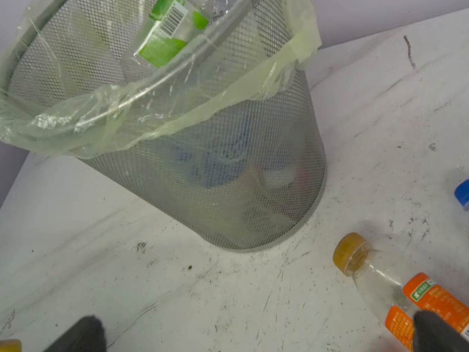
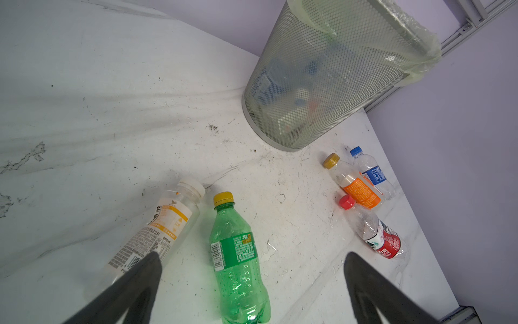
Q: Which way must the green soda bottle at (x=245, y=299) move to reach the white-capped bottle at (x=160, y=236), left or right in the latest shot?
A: left
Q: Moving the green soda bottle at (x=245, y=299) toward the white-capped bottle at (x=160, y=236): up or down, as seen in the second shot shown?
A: up
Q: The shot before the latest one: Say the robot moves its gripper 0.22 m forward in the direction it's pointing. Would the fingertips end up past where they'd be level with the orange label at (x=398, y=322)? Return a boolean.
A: true
